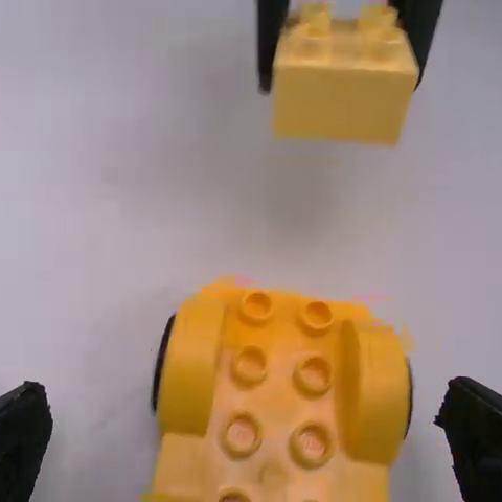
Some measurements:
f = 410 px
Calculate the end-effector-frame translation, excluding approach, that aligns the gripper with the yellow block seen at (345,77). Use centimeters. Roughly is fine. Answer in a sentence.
The gripper is lined up with the yellow block seen at (345,77) once it moves 2 centimeters to the right and 7 centimeters up.

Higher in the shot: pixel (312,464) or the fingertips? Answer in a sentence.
In the shot, the fingertips appear higher than pixel (312,464).

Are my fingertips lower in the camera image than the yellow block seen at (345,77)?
Yes.

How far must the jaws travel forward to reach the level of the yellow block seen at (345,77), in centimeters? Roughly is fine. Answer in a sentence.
The approach depth from the fingertips to the yellow block seen at (345,77) is about 3 centimeters.

